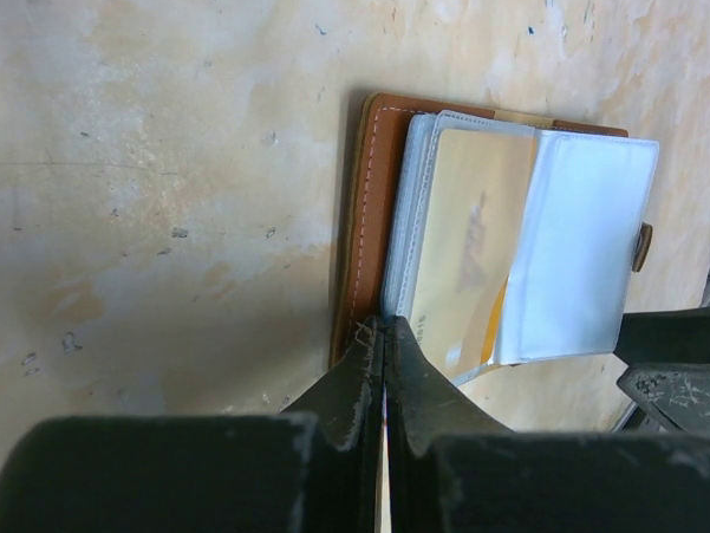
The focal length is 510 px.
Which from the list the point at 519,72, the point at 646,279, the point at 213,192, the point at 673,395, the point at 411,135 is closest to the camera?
the point at 213,192

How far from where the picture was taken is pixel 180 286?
109mm

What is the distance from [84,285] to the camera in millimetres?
96

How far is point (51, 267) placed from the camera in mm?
92

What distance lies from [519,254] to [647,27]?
0.157 metres

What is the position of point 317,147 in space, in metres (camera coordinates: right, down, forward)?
(-0.009, -0.029, 0.124)

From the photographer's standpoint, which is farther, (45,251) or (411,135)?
(411,135)

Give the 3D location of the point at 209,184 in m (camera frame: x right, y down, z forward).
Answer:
(-0.030, -0.017, 0.108)

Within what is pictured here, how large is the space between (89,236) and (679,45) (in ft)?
1.074

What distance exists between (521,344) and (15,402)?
168 millimetres

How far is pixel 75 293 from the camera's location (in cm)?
9.6

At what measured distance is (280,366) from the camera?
0.135 m

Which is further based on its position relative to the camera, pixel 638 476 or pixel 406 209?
pixel 406 209

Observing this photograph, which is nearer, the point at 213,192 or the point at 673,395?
the point at 213,192

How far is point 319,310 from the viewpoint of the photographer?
0.139 m

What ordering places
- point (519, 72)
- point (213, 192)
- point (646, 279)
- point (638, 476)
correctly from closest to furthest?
point (638, 476), point (213, 192), point (519, 72), point (646, 279)

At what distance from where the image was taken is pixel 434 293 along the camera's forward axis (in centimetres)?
15.6

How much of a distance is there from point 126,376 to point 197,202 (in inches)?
1.51

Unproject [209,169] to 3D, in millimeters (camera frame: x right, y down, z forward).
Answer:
(-30, -20, 107)

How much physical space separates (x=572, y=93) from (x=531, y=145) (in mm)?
58

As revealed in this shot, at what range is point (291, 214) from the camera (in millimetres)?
124

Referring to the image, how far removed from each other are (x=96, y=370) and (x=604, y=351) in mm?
204

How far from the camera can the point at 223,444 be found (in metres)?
0.033
